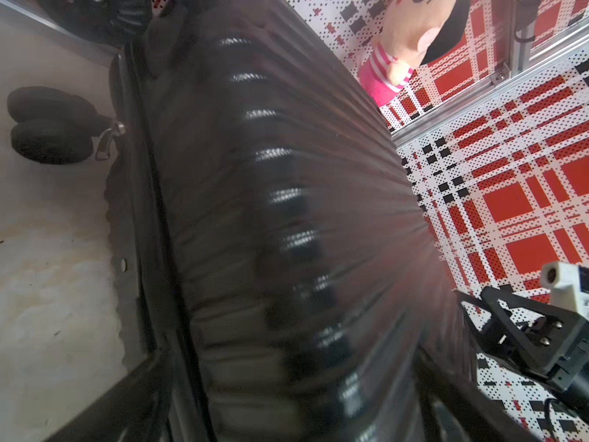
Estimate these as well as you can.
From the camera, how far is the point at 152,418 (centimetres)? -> 8.5
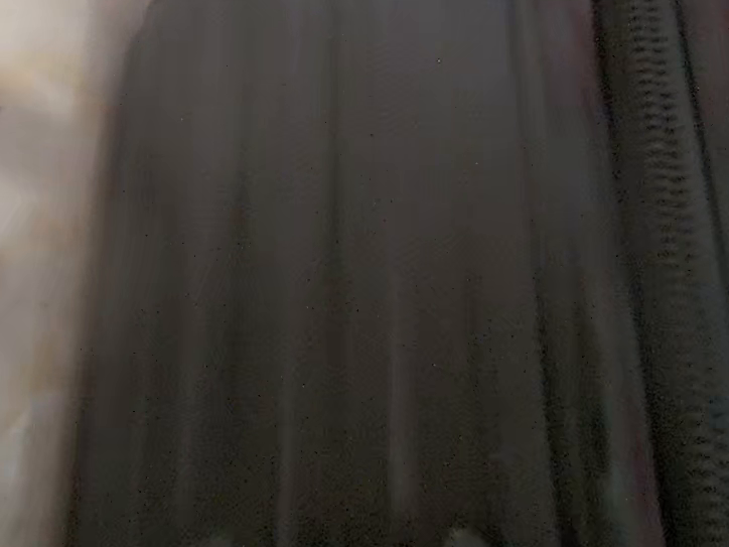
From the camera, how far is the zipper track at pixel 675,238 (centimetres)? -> 9.9
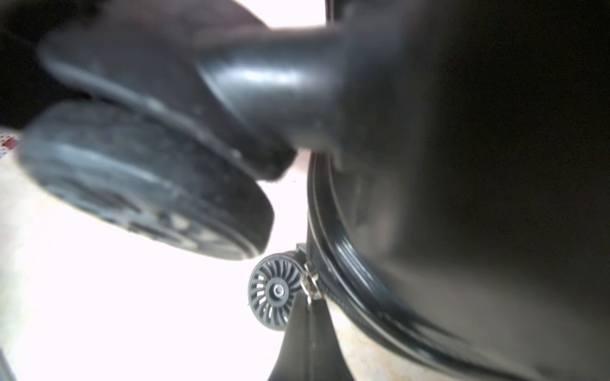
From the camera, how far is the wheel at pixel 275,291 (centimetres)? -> 17.6
